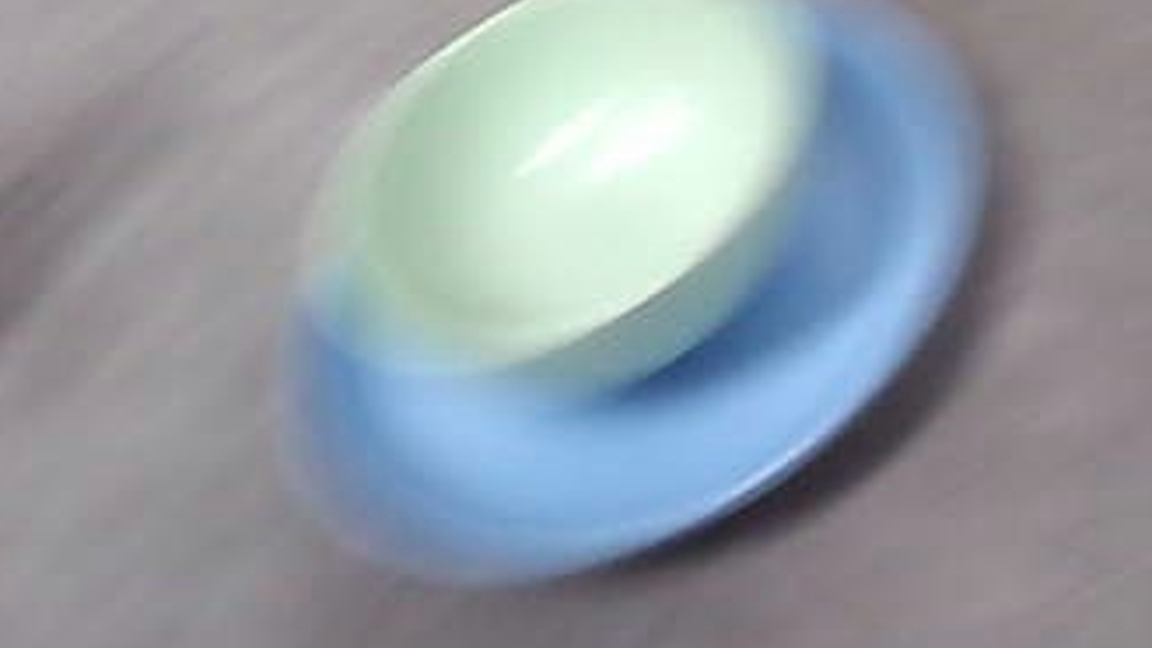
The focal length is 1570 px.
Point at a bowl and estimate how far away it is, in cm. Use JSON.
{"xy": [561, 201], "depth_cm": 48.5}
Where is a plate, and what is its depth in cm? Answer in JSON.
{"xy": [474, 481], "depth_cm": 44.2}
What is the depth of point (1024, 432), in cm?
40.6
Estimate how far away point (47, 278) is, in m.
0.563
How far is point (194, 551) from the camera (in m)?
0.470
